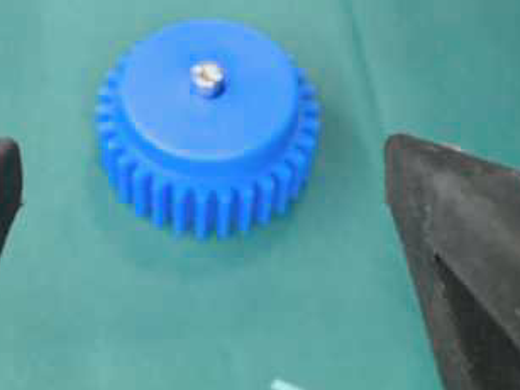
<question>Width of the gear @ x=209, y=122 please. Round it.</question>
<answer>3 inches</answer>
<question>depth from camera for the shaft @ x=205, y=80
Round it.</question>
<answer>17 inches</answer>
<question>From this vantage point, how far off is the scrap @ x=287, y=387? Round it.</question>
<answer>16 inches</answer>
